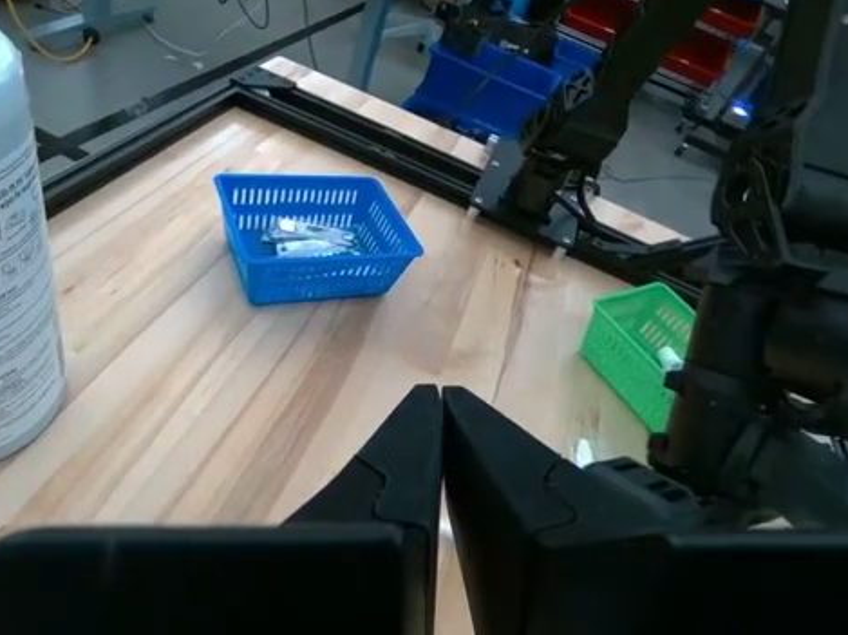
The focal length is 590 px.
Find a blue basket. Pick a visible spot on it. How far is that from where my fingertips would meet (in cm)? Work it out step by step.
Where the fingertips would meet: pixel (444, 417), depth ≈ 11.0 cm
Blue basket: pixel (342, 201), depth ≈ 55.1 cm
Forward = object depth - fingertip depth = 55.1 - 11.0 = 44.1 cm
Right of the fingertips ≈ -5.5 cm
Down from the fingertips ≈ -12.5 cm
Straight-line distance = √(forward² + right² + down²) = √(44.1² + (-5.5)² + (-12.5)²) = 46.2 cm
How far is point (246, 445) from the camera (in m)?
0.38
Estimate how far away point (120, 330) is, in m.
0.41
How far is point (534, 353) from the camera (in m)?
0.53
